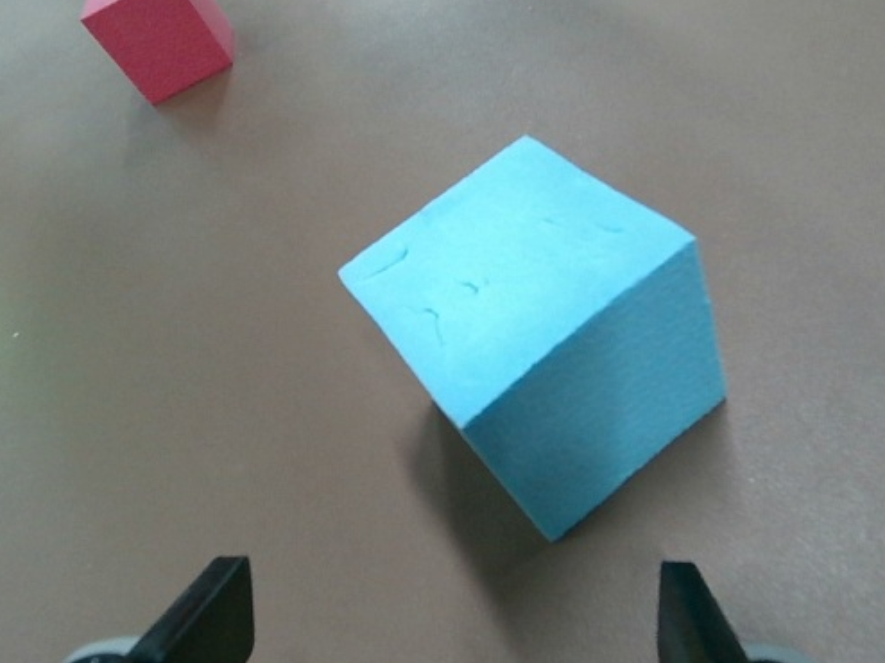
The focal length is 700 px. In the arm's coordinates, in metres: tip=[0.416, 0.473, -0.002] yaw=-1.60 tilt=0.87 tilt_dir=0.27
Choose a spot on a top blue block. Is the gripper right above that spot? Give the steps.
Top blue block: pixel (529, 248)
Going straight down, the gripper lands at: (476, 588)
Error right in the picture ≈ 0.036 m
Error up in the picture ≈ 0.048 m
Picture right, in the arm's axes = (cos(yaw), sin(yaw)) = (cos(-1.60), sin(-1.60)) = (-0.029, -1.000)
Picture up, in the arm's axes = (-sin(yaw), cos(yaw)) = (1.000, -0.029)
Move = error right · picture right + error up · picture up = 0.036 · (-0.029, -1.000) + 0.048 · (1.000, -0.029) = (0.047, -0.037) m
Goal = tip + move = (0.416, 0.473) + (0.047, -0.037) = (0.463, 0.436) m
Length of the move = √(0.047² + (-0.037)²) = 0.060 m
Lined up (within 0.02 m)? 0.060 ≥ 0.02, so no
